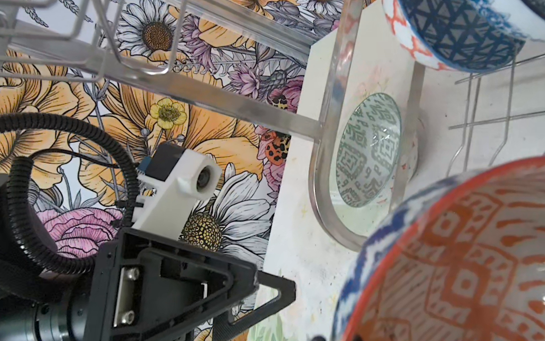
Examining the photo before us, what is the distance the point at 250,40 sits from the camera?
77.5cm

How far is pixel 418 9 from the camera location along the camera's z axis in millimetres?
191

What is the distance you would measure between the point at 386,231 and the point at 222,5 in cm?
74.0

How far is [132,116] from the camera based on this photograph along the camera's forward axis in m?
0.718

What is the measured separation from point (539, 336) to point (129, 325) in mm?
196

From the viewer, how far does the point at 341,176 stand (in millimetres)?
388

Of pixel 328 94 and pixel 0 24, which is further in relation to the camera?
pixel 328 94

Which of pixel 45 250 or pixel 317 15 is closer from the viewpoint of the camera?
pixel 45 250

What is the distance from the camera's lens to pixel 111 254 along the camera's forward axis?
0.219 metres

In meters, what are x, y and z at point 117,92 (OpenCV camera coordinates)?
(-0.287, -0.141, 0.709)

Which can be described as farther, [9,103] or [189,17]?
[189,17]

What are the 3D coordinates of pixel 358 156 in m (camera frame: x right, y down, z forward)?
(0.106, -0.015, 0.391)

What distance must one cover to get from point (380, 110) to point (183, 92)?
23.0 centimetres

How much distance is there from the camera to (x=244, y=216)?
2.592 feet

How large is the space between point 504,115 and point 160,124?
2.093 ft

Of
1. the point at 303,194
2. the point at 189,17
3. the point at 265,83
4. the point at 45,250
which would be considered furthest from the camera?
the point at 265,83

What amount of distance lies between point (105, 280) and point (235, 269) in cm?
6.9

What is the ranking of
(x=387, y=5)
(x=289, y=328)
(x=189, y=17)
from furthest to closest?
(x=189, y=17) > (x=289, y=328) > (x=387, y=5)

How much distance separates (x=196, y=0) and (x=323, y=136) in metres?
0.594

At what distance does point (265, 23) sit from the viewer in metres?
0.750

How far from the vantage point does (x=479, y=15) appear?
0.593 ft

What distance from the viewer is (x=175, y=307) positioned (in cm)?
21.6

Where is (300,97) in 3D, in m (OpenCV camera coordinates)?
(0.068, -0.152, 0.746)
